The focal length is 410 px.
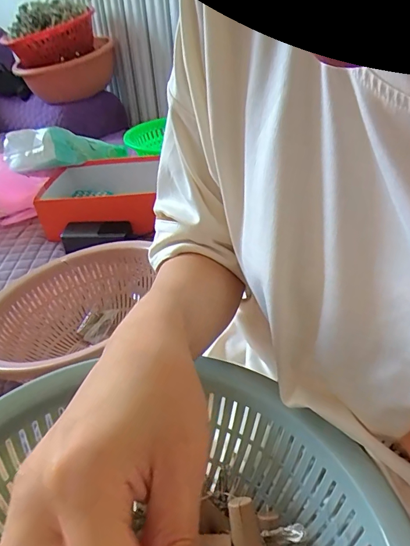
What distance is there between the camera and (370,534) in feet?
0.785

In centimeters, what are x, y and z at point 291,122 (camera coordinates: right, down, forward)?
(4.6, -8.0, 21.6)

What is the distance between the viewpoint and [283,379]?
271mm

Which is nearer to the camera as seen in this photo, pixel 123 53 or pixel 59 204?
pixel 59 204

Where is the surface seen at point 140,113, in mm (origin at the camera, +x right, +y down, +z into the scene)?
(-235, -580, 1473)

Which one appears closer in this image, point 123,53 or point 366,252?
point 366,252

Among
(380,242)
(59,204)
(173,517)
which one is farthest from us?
(59,204)

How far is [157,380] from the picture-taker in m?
0.153

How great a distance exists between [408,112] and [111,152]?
2.859 ft

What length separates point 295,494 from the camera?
0.299 metres

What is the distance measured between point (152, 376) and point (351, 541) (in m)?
0.196

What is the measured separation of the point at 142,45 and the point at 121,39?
3.88 inches

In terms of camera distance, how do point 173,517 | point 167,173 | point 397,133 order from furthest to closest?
point 167,173
point 397,133
point 173,517

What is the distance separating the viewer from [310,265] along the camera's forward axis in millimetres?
239

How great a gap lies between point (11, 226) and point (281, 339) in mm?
790

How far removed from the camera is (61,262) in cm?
64.3

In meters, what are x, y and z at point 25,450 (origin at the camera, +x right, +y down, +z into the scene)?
(-0.129, 0.128, 0.292)

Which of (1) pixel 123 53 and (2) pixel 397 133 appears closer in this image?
(2) pixel 397 133

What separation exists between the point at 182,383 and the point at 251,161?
142mm

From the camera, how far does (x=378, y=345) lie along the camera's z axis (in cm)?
22.4

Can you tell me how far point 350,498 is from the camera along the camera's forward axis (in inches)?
10.08

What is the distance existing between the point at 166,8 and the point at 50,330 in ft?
3.318

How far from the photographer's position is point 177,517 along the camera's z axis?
136mm
